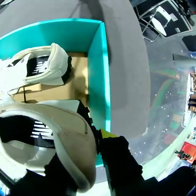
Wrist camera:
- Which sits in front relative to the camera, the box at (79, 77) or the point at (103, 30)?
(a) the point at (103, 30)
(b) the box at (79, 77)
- a
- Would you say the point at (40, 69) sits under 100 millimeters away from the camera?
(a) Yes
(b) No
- b
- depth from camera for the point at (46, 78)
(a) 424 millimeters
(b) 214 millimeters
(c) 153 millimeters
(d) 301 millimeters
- c
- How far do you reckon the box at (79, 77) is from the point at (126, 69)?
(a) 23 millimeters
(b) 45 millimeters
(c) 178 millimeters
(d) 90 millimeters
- c
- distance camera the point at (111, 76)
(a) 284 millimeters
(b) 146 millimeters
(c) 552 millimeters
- a
